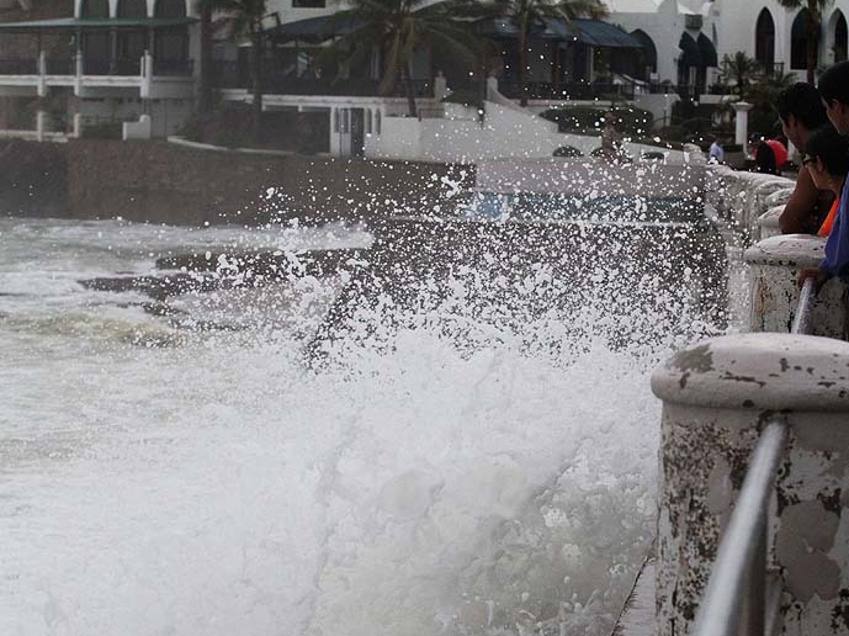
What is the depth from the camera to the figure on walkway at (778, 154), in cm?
1553.1
